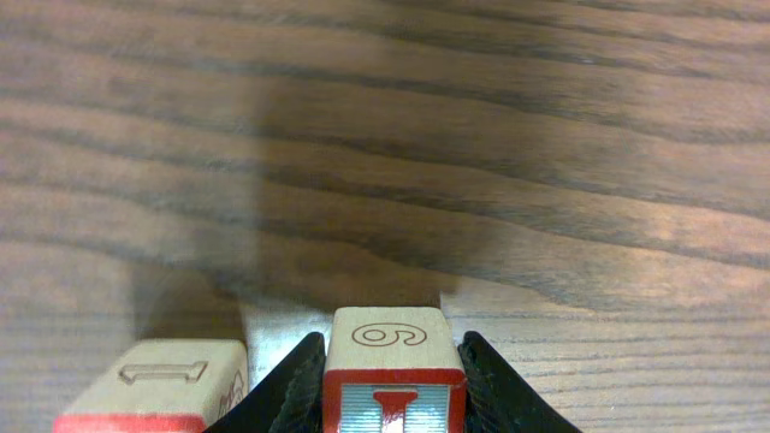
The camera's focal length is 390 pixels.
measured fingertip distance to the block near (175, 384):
1.9 inches
